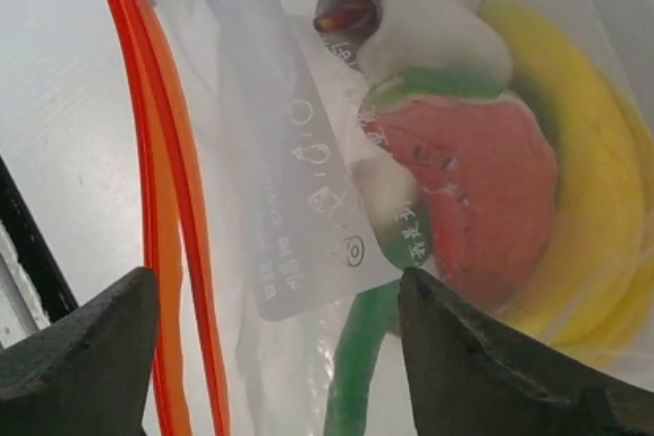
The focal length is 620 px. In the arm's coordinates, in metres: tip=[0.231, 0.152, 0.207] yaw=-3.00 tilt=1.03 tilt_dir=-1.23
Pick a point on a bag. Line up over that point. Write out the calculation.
Bag: pixel (408, 101)
Going straight down, the gripper lands at: (333, 277)
Gap right in the picture ≈ 0.023 m
Gap up in the picture ≈ 0.066 m
Picture right, in the arm's axes = (cos(yaw), sin(yaw)) = (cos(-3.00), sin(-3.00)) = (-0.990, -0.141)
Picture up, in the arm's axes = (-sin(yaw), cos(yaw)) = (0.141, -0.990)
Move = gap right × picture right + gap up × picture up = 0.023 × (-0.990, -0.141) + 0.066 × (0.141, -0.990) = (-0.013, -0.069) m
New position = tip + move = (0.231, 0.152) + (-0.013, -0.069) = (0.218, 0.083) m
Length of the move = √((-0.013)² + (-0.069)²) = 0.070 m
Lined up before the move (within 0.02 m)? 0.070 ≥ 0.02, so no
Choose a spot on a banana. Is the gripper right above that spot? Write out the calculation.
Banana: pixel (590, 264)
Going straight down, the gripper lands at: (333, 277)
Gap right in the picture ≈ 0.089 m
Gap up in the picture ≈ 0.005 m
Picture right, in the arm's axes = (cos(yaw), sin(yaw)) = (cos(-3.00), sin(-3.00)) = (-0.990, -0.141)
Picture up, in the arm's axes = (-sin(yaw), cos(yaw)) = (0.141, -0.990)
Move = gap right × picture right + gap up × picture up = 0.089 × (-0.990, -0.141) + 0.005 × (0.141, -0.990) = (-0.087, -0.017) m
New position = tip + move = (0.231, 0.152) + (-0.087, -0.017) = (0.144, 0.135) m
Length of the move = √((-0.087)² + (-0.017)²) = 0.089 m
Lined up (within 0.02 m)? 0.089 ≥ 0.02, so no
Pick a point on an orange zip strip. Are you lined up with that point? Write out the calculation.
Orange zip strip: pixel (169, 169)
Going straight down, the gripper lands at: (333, 277)
Gap right in the picture ≈ -0.029 m
Gap up in the picture ≈ 0.028 m
Picture right, in the arm's axes = (cos(yaw), sin(yaw)) = (cos(-3.00), sin(-3.00)) = (-0.990, -0.141)
Picture up, in the arm's axes = (-sin(yaw), cos(yaw)) = (0.141, -0.990)
Move = gap right × picture right + gap up × picture up = -0.029 × (-0.990, -0.141) + 0.028 × (0.141, -0.990) = (0.033, -0.024) m
New position = tip + move = (0.231, 0.152) + (0.033, -0.024) = (0.264, 0.128) m
Length of the move = √(0.033² + (-0.024)²) = 0.041 m
Lined up (within 0.02 m)? 0.041 ≥ 0.02, so no
